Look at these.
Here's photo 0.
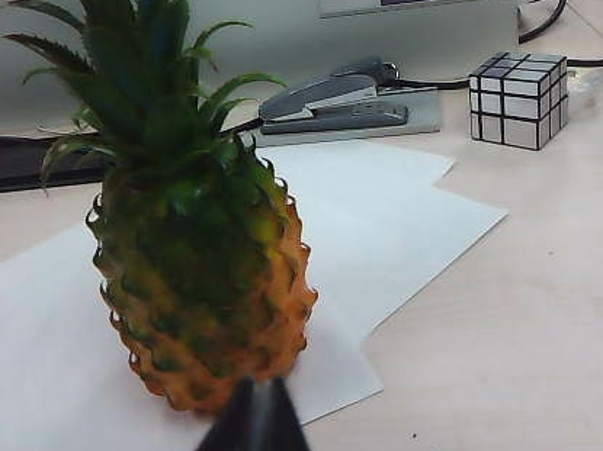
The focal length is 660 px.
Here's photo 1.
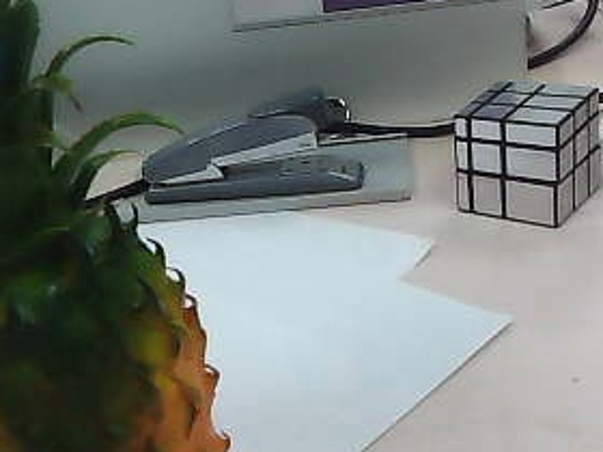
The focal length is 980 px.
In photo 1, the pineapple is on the left.
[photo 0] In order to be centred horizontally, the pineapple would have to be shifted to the right.
